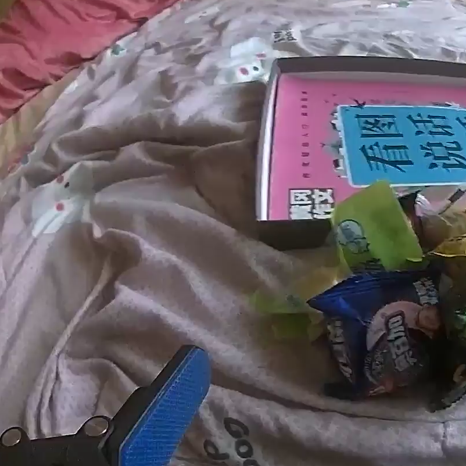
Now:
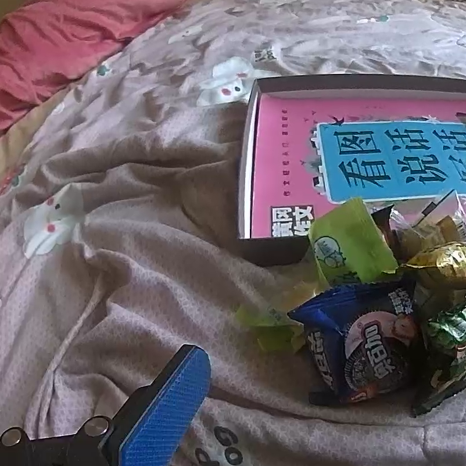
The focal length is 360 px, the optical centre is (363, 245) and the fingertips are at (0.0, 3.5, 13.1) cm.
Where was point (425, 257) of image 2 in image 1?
[452, 245]
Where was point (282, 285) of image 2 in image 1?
[300, 269]
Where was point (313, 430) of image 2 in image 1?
[329, 424]
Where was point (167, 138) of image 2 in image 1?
[183, 116]
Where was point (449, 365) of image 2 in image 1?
out of view
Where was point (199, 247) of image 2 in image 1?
[214, 228]
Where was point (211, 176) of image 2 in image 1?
[228, 156]
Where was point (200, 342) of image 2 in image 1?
[212, 328]
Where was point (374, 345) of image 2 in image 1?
[396, 337]
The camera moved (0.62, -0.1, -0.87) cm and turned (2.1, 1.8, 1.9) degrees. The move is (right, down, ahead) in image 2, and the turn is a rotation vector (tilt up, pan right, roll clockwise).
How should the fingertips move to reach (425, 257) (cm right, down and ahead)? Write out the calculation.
Same point in image 1: (452, 245)
Lens distortion: too large to triangulate
Depth by eye ≈ 17.5 cm
Right of the camera = (x - centre x) * depth / focal length = (425 - 363) * 17.5 / 360 = 3.0 cm
Down from the camera = (y - centre y) * depth / focal length = (257 - 245) * 17.5 / 360 = 0.6 cm
Offset = (right, down, depth) - fingertips = (3.0, 0.6, 17.5) - (0.0, 3.5, 13.1) = (3.0, -2.9, 4.4) cm
Between the fingers? no
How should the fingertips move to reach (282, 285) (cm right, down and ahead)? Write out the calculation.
Same point in image 1: (300, 269)
Lens distortion: small
With the camera's turn undone = (300, 269) rotated by (-2.1, -1.8, -1.9) degrees = (289, 285)
Shift in x = 289 - 282 = 7 px, too small to triangulate
Depth by eye ≈ 20.3 cm
Right of the camera = (x - centre x) * depth / focal length = (282 - 363) * 20.3 / 360 = -4.6 cm
Down from the camera = (y - centre y) * depth / focal length = (285 - 245) * 20.3 / 360 = 2.3 cm
Offset = (right, down, depth) - fingertips = (-4.6, 2.3, 20.3) - (0.0, 3.5, 13.1) = (-4.6, -1.2, 7.2) cm
Between the fingers? no
